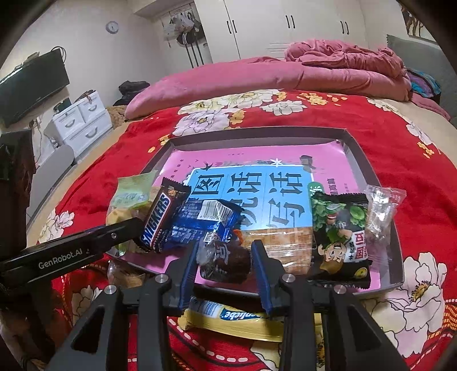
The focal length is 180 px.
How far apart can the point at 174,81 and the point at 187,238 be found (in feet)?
2.211

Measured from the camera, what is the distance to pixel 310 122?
267 mm

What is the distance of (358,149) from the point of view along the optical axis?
0.558 ft

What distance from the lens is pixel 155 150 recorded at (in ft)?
1.120

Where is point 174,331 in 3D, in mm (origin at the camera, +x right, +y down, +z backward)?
(-44, 111, -113)

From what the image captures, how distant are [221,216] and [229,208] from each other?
0.046ft

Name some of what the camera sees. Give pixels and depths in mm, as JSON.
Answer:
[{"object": "dark brown wrapped sweet", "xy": [225, 262], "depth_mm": 105}, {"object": "yellow packet", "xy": [228, 319], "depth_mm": 96}, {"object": "shallow grey box", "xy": [368, 171], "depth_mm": 149}]

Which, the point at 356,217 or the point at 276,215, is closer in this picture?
the point at 356,217

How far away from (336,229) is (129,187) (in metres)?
0.199

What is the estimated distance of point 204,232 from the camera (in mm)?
148

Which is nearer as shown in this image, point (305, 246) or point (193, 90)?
point (305, 246)

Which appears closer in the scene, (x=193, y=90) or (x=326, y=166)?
(x=326, y=166)

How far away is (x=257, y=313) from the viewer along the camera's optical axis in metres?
0.097

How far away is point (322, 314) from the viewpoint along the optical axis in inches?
2.40

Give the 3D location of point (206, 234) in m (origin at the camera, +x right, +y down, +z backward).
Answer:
(-0.017, 0.029, -0.145)

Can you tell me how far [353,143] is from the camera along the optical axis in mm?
183

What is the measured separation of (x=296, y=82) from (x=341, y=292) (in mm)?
611

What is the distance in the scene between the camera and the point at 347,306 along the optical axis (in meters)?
0.052
